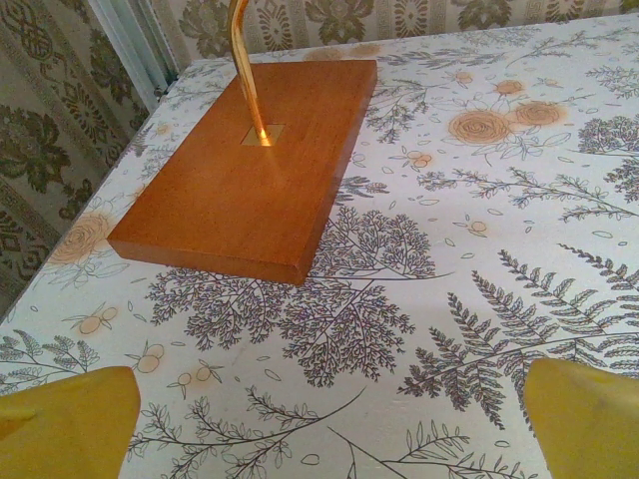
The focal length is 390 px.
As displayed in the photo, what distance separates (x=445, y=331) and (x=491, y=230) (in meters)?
0.07

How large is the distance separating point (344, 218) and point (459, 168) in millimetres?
81

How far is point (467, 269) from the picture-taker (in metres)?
0.19

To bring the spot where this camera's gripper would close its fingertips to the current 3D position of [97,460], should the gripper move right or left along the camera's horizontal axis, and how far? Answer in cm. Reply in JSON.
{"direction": "left", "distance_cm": 4.9}

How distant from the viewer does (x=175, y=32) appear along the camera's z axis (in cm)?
41.8

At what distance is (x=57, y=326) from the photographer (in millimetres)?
212

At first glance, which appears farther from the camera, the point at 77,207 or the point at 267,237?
the point at 77,207

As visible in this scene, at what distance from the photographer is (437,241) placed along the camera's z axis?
0.685 feet

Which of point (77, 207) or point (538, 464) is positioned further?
point (77, 207)

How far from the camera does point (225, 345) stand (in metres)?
0.19

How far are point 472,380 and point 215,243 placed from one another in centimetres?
14.4

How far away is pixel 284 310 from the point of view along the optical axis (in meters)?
0.20

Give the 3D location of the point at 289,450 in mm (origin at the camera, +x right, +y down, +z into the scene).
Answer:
(-13, 84, 153)

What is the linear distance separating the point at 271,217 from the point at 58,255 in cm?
14.7

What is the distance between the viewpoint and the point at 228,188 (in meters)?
0.24

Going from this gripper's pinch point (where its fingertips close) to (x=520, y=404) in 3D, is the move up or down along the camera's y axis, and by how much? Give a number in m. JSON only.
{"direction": "down", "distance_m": 0.030}

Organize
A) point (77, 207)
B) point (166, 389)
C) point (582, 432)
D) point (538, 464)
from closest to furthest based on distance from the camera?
point (582, 432) < point (538, 464) < point (166, 389) < point (77, 207)

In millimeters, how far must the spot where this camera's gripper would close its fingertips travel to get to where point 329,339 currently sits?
89

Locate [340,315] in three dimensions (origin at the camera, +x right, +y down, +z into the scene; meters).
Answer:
(0.009, 0.037, 0.189)

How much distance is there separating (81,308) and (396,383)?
0.583 ft

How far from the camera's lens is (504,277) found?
188mm

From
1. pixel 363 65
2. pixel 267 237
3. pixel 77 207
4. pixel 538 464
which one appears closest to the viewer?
pixel 538 464

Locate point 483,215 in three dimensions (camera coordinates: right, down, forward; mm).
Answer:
(89, -14, 216)

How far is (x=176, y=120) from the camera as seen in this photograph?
0.34 meters

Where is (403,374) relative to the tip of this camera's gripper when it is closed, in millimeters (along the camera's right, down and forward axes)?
(33, 23, 72)

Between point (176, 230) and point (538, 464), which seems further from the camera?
point (176, 230)
